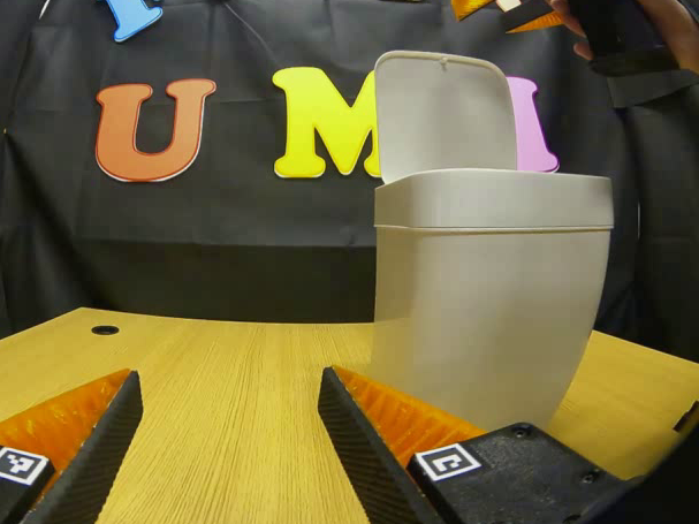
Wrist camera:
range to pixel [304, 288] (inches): 29.5
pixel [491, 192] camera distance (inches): 8.9
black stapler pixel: not in the image
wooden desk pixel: [215, 425]
